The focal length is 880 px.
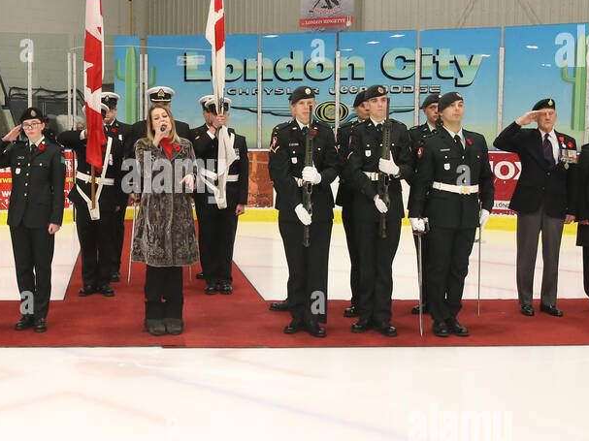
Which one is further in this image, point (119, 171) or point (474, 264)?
point (474, 264)

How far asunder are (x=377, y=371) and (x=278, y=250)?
18.9ft

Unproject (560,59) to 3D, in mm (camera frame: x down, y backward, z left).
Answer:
(-2340, -13431, -3813)

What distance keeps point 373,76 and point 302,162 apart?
815 centimetres

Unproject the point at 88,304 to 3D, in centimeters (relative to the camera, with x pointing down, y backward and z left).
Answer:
(72, -735, 175)

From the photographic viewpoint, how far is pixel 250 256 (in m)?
10.6

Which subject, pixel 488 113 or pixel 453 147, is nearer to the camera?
pixel 453 147

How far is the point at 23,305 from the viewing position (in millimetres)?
6318

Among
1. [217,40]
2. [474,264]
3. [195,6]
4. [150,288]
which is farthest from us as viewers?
[195,6]

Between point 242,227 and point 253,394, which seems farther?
point 242,227

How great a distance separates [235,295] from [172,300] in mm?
1642

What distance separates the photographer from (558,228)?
7383mm

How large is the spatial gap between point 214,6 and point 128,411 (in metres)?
4.67

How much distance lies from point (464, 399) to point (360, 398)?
57 cm

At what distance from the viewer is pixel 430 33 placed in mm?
13978

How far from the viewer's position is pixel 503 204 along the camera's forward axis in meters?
13.5

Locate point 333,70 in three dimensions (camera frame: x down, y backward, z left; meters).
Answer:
(-2.42, -14.37, -0.60)

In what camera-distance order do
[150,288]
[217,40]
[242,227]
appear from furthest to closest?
1. [242,227]
2. [217,40]
3. [150,288]

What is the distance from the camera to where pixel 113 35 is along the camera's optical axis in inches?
740

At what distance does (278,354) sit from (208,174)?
4.93 feet

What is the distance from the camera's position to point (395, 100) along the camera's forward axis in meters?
14.3

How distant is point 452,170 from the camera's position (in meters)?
6.40

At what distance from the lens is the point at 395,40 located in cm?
1417
